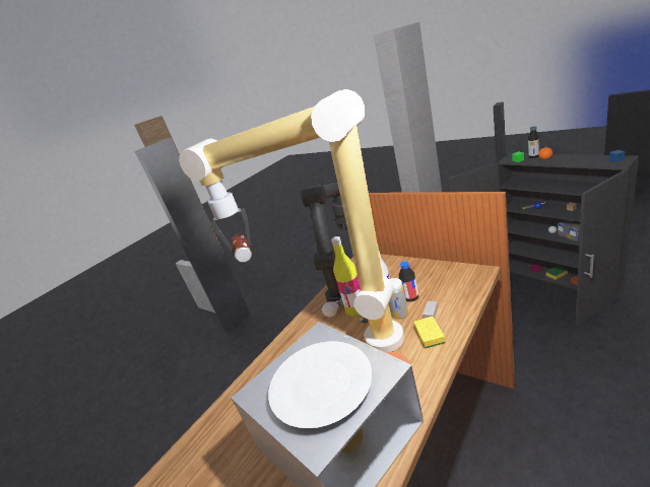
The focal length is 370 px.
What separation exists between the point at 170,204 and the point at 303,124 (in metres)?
1.65

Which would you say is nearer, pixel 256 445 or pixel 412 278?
pixel 256 445

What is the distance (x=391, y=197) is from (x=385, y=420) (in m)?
0.90

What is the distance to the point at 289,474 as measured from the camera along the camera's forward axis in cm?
85.0

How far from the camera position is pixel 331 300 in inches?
56.20

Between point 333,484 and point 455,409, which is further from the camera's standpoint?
point 455,409

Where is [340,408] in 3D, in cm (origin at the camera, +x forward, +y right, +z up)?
(77.4, 3.3, -34.1)

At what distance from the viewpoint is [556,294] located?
2185mm

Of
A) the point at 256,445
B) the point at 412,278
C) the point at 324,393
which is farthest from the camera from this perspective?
the point at 412,278

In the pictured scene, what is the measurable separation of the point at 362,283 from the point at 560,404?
47.45 inches

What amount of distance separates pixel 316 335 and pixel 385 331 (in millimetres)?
247

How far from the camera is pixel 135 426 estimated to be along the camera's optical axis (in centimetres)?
215.2

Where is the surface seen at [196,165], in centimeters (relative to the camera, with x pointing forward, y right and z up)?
(107.5, -36.8, 22.3)

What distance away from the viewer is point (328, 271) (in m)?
1.38

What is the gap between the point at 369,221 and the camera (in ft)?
3.21

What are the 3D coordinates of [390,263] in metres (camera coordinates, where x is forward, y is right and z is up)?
(1.592, 0.278, -0.084)

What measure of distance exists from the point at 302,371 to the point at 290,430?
0.498 ft

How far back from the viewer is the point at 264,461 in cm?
94.5

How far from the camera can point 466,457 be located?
60.17 inches

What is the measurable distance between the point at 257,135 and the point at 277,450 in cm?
74.6

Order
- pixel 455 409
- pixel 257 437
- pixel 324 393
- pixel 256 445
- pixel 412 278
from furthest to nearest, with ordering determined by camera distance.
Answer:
pixel 455 409 > pixel 412 278 > pixel 256 445 > pixel 257 437 > pixel 324 393

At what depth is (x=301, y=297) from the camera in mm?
2856

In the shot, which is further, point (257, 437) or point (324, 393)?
point (257, 437)
